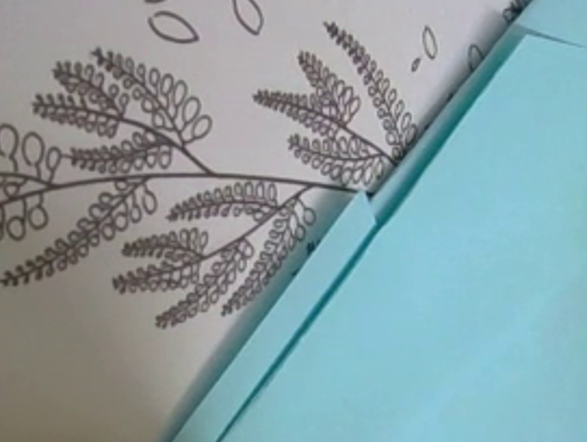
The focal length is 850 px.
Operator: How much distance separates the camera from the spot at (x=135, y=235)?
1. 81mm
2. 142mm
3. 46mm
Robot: 1.
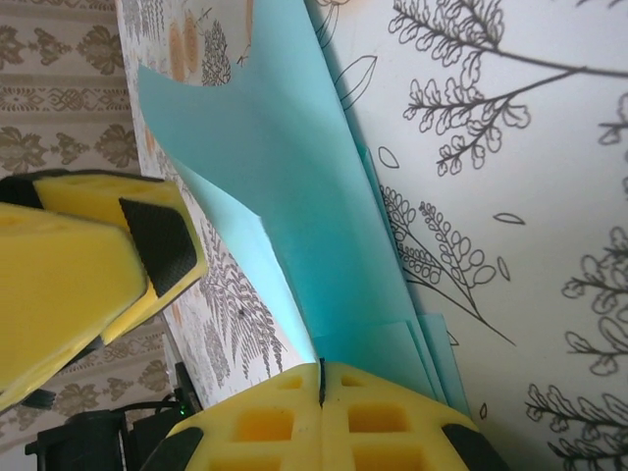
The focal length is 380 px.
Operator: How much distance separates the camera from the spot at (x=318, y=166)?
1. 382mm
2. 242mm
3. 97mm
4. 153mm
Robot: 3.
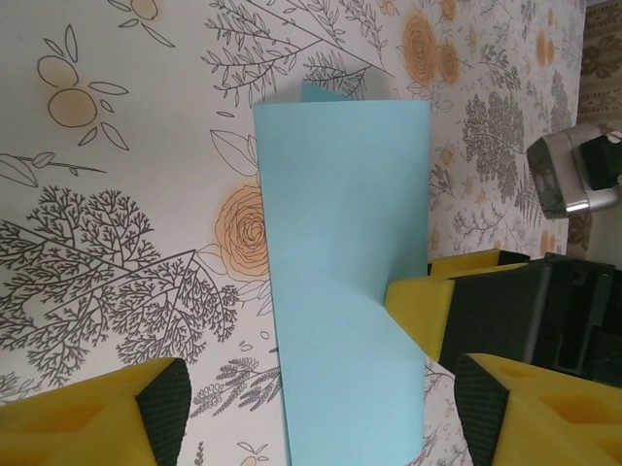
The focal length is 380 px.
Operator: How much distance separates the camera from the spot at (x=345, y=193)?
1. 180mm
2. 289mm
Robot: 1.
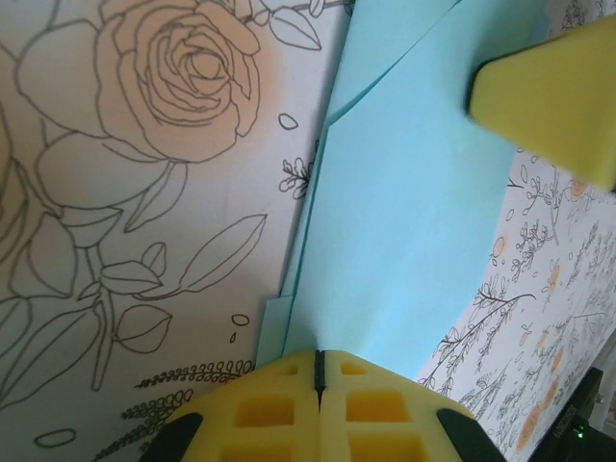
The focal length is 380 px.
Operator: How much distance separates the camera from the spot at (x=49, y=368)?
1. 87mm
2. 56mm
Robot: 2.
